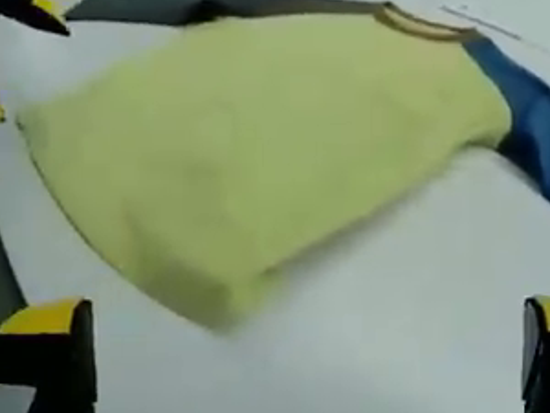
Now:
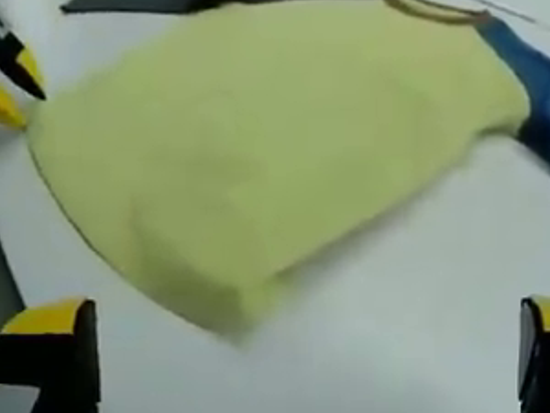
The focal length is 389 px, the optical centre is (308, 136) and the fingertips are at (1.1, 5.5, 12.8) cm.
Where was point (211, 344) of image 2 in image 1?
[206, 339]
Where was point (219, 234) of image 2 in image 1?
[212, 235]
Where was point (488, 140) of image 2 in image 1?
[469, 152]
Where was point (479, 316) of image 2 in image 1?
[462, 320]
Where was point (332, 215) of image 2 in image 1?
[319, 219]
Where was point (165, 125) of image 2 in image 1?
[161, 132]
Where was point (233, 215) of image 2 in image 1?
[226, 217]
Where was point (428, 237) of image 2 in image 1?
[410, 242]
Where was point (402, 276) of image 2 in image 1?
[386, 277]
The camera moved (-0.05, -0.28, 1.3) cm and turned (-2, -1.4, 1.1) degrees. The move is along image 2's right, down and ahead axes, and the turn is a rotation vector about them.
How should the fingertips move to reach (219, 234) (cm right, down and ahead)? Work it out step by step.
Match in image 1: (212, 235)
Lens distortion: small
Without the rotation = (212, 235) rotated by (2, 1.4, -1.1) degrees = (225, 222)
Disparity in y = 222 - 234 = -12 px
Pixels from centre = 222 - 136 = 86 px
Depth = (focal length * move down - pixels from centre * move ahead) / disparity = (389 * (-0.28) - 86 * 1.3) / (-12) = (-108.92 - 111.8) / (-12) = -220.72 / (-12) = 18.4 cm
Right of the camera ~ -4.4 cm
Down from the camera ~ 4.8 cm
Offset = (right, down, depth) - fingertips = (-4.4, 4.8, 18.4) - (1.1, 5.5, 12.8) = (-5.5, -0.7, 5.6) cm
Between the fingers? no
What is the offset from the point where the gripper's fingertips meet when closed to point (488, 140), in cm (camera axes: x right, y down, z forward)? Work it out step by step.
Match in image 1: (469, 152)
Lens distortion: too large to triangulate
Estimated depth ~ 25.0 cm
Right of the camera ~ 12.5 cm
Down from the camera ~ 0.3 cm
Offset = (right, down, depth) - fingertips = (12.5, 0.3, 25.0) - (1.1, 5.5, 12.8) = (11.4, -5.2, 12.2) cm
Between the fingers? no
